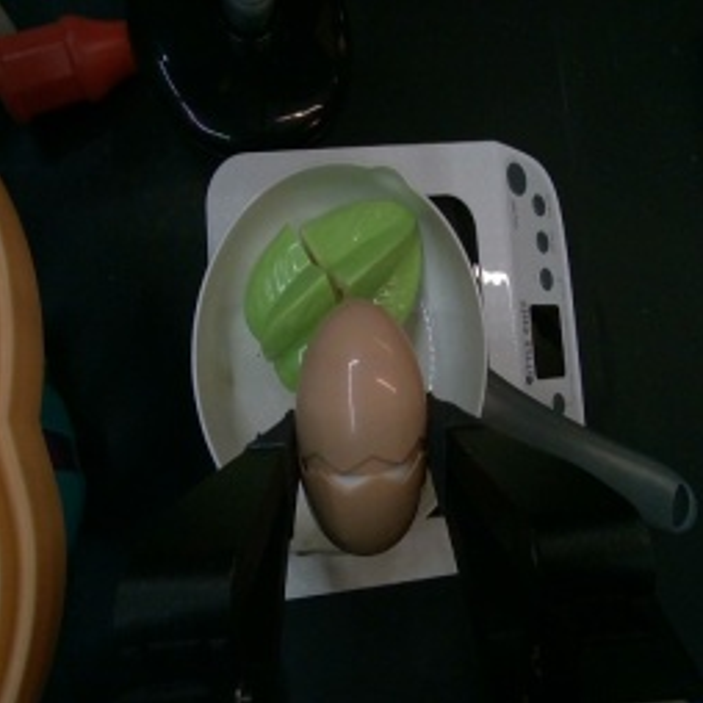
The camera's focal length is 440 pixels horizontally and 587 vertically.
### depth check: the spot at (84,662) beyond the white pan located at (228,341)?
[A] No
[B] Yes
B

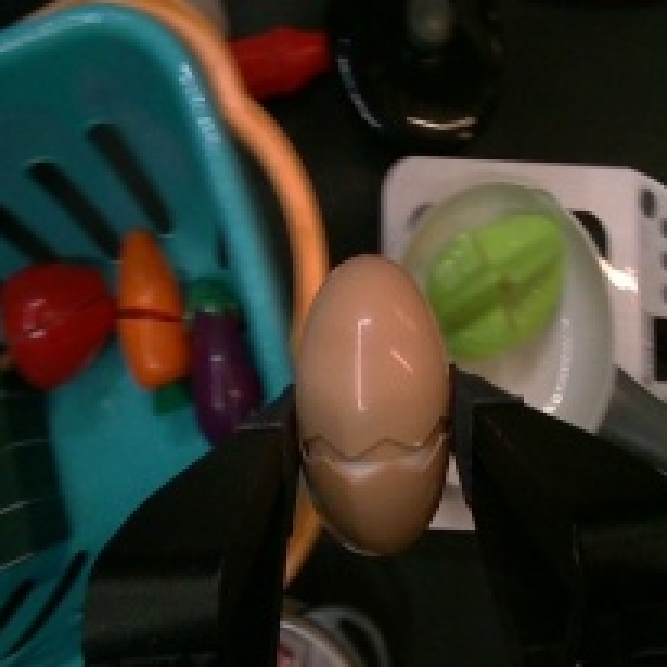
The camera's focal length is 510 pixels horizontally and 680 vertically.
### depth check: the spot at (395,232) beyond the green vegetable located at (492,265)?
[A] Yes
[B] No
A

